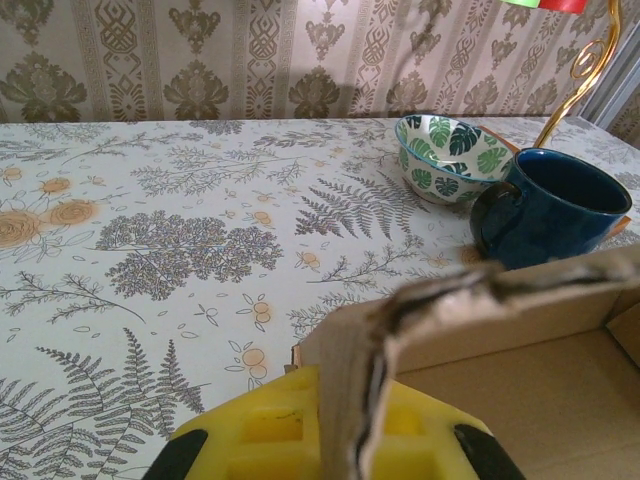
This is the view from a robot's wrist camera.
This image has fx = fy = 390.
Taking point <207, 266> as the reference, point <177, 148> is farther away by 10.5 cm.
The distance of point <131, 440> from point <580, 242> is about 31.4 cm.
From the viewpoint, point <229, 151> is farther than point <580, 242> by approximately 11.0 cm.
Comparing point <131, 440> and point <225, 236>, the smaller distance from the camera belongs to point <131, 440>.
